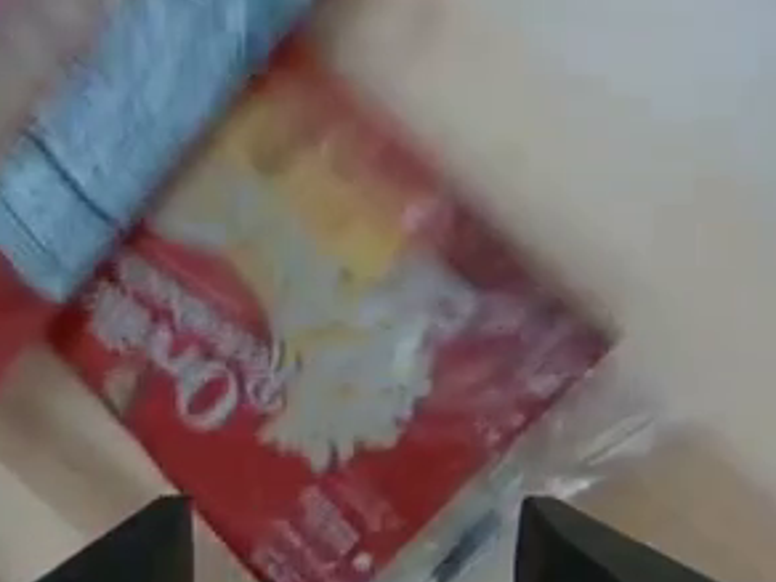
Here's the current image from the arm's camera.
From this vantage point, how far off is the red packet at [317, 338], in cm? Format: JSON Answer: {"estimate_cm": 21.9}
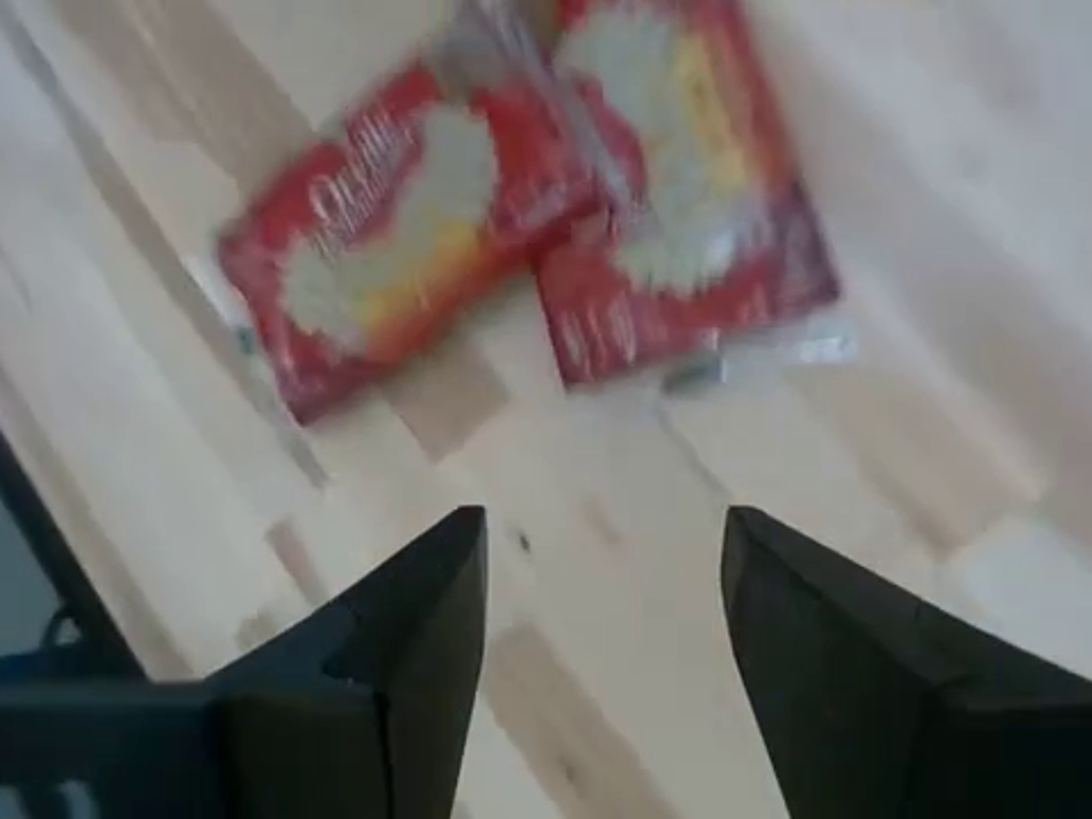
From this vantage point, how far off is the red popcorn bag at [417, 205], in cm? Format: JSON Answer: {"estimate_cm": 30.5}
